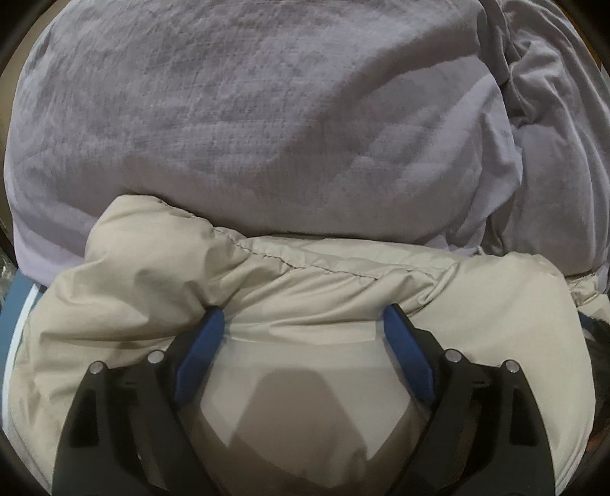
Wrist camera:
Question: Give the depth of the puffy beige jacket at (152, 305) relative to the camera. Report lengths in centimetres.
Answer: ~7.9 cm.

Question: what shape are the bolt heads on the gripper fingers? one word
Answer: round

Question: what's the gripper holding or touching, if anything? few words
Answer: puffy beige fabric

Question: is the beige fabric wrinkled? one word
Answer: yes

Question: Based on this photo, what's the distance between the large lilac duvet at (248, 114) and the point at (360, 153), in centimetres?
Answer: ~5.6 cm.

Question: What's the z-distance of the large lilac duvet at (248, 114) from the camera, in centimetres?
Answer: ~8.7 cm.

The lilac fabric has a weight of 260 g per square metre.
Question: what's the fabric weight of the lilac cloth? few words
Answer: 260 g per square metre

